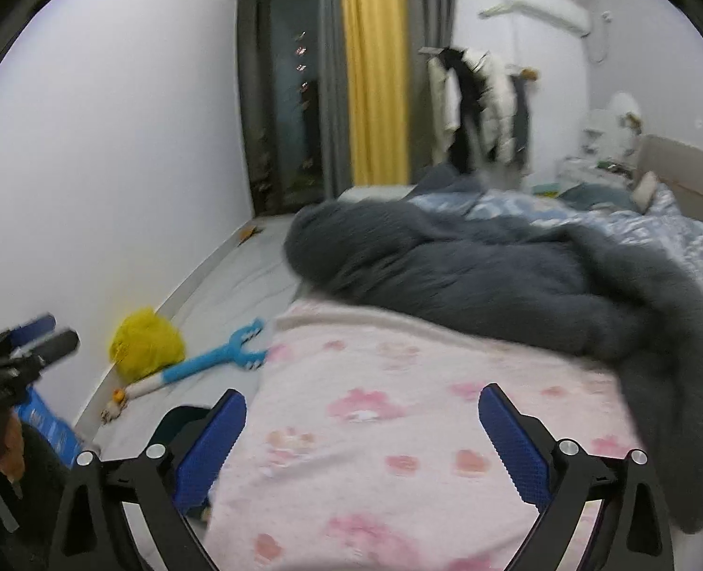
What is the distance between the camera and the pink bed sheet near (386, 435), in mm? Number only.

241

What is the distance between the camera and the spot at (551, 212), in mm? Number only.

715

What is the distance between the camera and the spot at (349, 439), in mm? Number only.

240

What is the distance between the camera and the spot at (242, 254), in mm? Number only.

1922

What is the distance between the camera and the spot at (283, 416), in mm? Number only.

272

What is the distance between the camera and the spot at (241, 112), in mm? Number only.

2022

